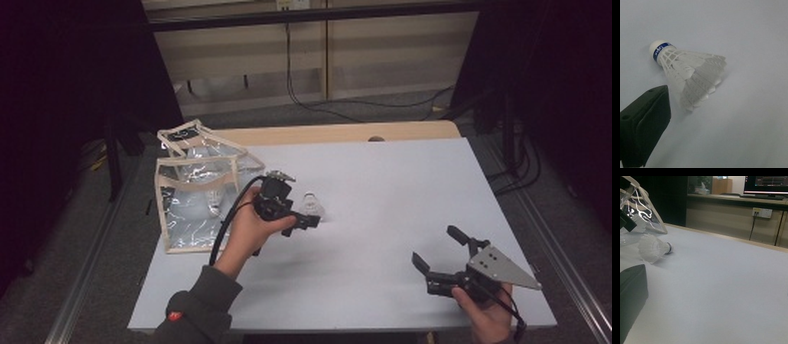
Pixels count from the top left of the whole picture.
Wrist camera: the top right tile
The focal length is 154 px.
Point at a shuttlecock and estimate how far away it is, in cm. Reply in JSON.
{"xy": [685, 74], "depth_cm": 12.2}
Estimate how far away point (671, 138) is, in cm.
14.9
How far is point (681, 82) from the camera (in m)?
0.123
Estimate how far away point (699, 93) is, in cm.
17.4
